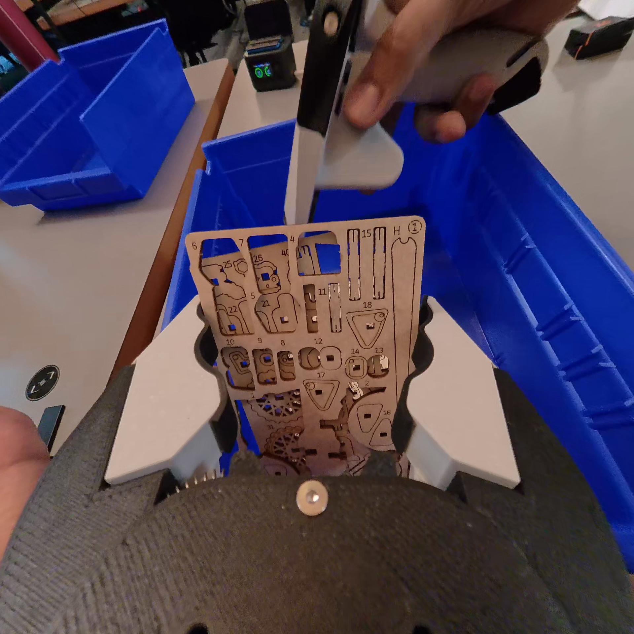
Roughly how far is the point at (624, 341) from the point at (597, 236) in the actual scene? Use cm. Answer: 4.7 centimetres.
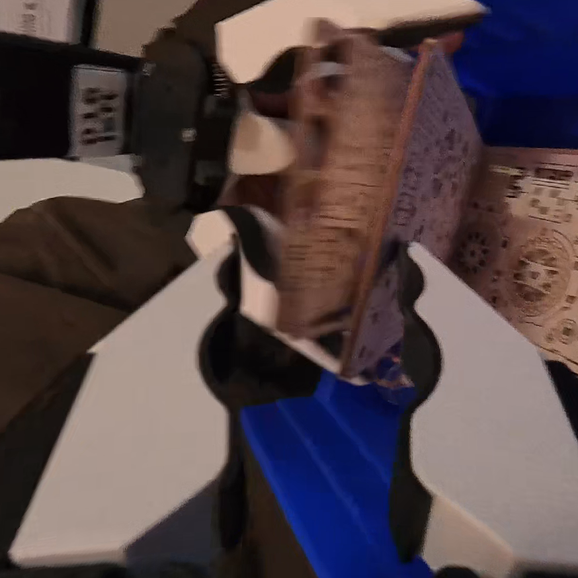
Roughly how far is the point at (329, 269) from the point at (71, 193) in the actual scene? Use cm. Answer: 256.2 centimetres.
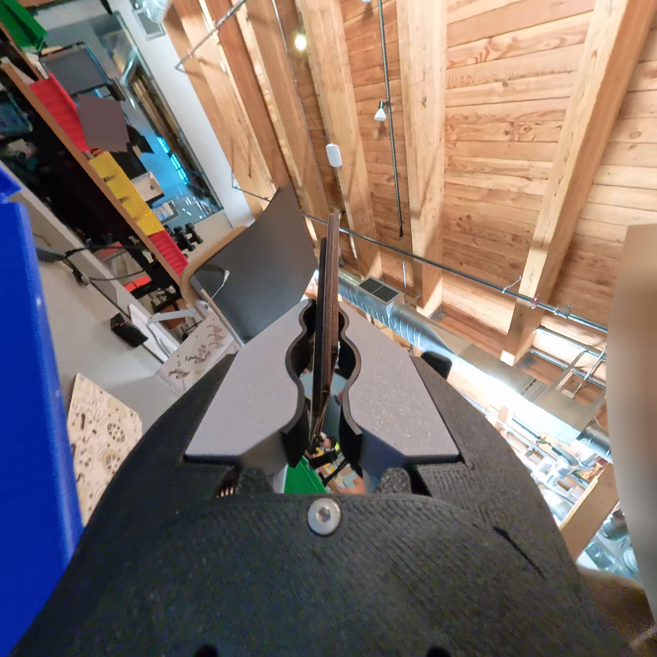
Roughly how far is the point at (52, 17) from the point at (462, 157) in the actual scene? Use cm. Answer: 622.0 centimetres.
